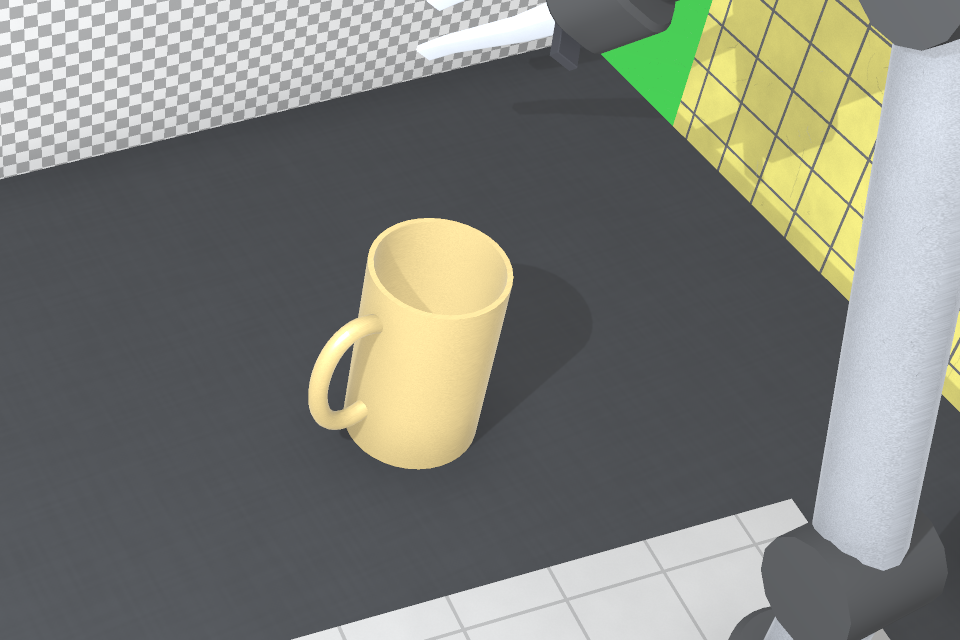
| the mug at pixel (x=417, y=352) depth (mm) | 804 |
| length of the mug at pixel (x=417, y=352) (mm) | 134 |
